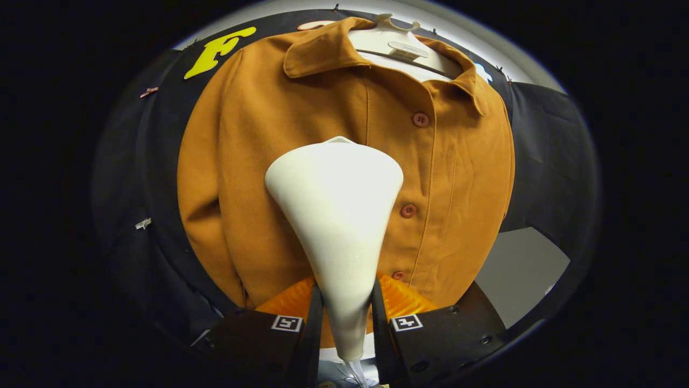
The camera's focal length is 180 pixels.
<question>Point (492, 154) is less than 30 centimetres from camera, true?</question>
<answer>yes</answer>
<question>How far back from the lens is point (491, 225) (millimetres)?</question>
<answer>183</answer>
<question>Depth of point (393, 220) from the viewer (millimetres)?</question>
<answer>149</answer>
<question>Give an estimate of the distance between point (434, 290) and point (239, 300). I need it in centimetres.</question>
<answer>27</answer>
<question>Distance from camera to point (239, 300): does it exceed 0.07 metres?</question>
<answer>yes</answer>
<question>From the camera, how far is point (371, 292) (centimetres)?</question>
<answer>11</answer>
